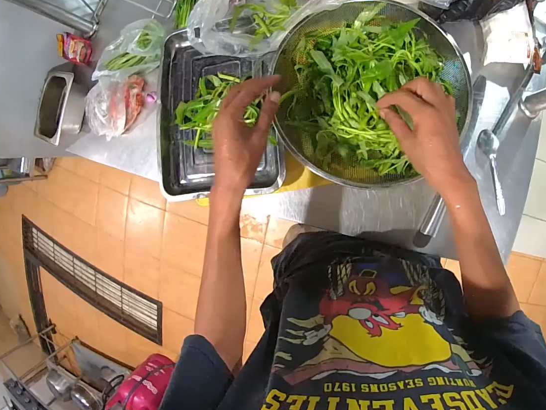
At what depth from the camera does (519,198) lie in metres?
0.435

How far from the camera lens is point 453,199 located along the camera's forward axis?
0.293m

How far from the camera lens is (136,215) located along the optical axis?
166.7 centimetres

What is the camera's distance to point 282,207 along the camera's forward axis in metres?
1.608

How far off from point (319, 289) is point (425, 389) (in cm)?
22.2

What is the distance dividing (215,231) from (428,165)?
26.0cm

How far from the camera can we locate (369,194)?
522 mm

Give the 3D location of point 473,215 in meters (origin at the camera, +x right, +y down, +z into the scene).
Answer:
(0.226, 0.014, 0.292)

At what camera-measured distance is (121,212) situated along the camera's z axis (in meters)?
1.719

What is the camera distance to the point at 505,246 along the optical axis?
18.46 inches

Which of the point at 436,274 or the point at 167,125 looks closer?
the point at 436,274

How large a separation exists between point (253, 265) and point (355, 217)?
1.066 m

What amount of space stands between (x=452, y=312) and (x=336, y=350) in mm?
198

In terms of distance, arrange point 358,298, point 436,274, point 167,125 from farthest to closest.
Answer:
point 167,125 > point 436,274 > point 358,298

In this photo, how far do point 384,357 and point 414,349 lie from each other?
0.034m

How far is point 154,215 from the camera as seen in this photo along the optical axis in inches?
63.79

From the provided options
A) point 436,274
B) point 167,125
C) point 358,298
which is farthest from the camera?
point 167,125

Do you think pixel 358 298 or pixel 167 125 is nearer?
pixel 358 298

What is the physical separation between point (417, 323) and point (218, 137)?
317mm

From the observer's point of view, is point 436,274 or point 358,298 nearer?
point 358,298

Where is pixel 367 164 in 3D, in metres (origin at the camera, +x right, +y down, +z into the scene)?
(0.149, -0.065, 0.463)

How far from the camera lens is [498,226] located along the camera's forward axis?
18.28 inches

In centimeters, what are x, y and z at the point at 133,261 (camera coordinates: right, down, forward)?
(-87.9, 33.9, 172.5)
